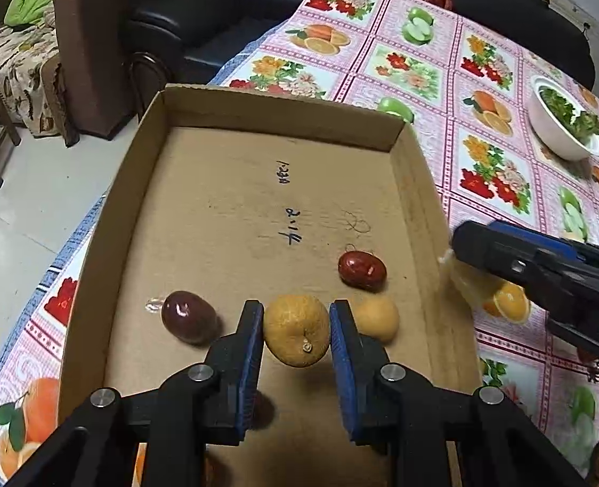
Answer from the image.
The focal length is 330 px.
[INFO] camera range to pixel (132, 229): 0.194m
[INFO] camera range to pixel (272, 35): 0.355m
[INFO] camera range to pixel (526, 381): 0.188m
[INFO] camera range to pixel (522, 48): 0.406m
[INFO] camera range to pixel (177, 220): 0.205m
